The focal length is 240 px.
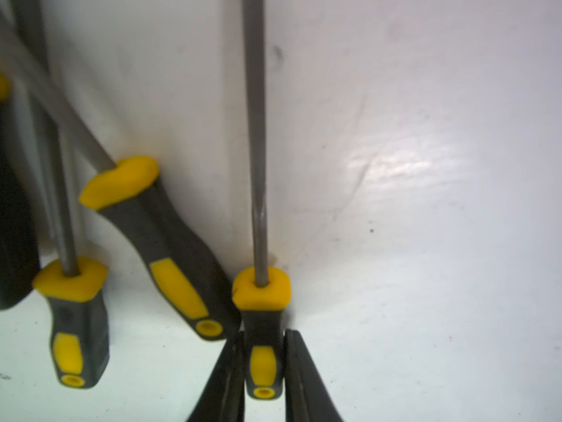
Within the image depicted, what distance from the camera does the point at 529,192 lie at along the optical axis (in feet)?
0.212

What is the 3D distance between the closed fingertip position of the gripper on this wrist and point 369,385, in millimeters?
77

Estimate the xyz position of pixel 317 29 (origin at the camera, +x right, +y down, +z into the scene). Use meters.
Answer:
(0.007, -0.031, 0.043)

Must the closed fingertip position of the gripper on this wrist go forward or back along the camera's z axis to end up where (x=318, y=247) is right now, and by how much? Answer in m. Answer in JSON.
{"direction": "back", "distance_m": 0.022}

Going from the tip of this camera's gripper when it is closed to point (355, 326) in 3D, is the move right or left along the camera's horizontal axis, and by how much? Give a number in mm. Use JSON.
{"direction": "right", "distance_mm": 36}

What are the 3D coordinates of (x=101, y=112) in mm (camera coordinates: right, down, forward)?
(-39, -20, 49)

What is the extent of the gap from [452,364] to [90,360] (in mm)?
160

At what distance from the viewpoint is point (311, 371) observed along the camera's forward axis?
0.072m

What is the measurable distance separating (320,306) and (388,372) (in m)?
0.067

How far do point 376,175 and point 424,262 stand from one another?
3.7 centimetres

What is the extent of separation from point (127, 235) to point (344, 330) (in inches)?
3.49

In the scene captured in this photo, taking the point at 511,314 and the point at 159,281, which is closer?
the point at 159,281

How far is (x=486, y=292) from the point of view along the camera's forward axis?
88 millimetres

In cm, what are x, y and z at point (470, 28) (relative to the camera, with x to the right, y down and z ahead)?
(3.4, -3.1, 4.4)

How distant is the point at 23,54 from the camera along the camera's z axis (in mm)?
39

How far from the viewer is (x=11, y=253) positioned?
0.058m

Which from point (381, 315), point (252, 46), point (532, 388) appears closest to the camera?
point (252, 46)

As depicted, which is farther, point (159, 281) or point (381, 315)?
point (381, 315)

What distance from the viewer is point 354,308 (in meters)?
0.093

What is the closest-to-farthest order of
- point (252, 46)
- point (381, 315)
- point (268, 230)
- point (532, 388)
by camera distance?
point (252, 46) → point (268, 230) → point (381, 315) → point (532, 388)

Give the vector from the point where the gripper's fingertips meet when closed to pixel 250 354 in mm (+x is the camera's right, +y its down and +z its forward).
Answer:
(-5, -5, -17)

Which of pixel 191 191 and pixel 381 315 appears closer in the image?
pixel 191 191

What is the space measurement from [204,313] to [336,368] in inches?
3.39

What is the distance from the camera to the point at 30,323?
3.72 inches

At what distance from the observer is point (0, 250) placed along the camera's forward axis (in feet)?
0.180

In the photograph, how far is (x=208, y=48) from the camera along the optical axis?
0.044 metres

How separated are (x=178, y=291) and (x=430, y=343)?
109mm
